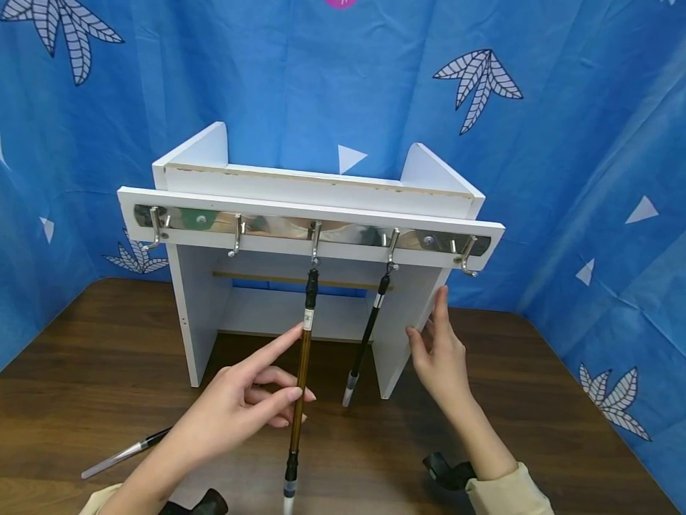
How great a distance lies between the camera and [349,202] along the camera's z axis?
1.057ft

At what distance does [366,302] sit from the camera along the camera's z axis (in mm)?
723

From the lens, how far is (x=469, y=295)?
78.0 centimetres

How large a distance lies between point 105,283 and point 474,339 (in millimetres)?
806

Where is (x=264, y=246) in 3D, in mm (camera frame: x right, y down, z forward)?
(-85, -13, 350)

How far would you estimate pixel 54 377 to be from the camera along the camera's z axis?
0.484 m

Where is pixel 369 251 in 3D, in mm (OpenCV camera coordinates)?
(28, -7, 356)

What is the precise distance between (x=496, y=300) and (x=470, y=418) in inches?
18.87

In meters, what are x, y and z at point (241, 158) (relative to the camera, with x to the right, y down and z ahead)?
(-0.172, -0.187, 0.542)

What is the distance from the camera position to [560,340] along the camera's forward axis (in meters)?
0.714

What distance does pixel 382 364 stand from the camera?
0.609 meters

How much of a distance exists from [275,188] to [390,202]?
11.3 centimetres

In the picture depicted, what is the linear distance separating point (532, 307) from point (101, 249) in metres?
0.982

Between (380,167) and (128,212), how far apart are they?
1.354 ft

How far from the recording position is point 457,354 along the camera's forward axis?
41.1 centimetres

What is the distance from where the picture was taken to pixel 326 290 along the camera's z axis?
0.744 meters

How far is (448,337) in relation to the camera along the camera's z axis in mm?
410
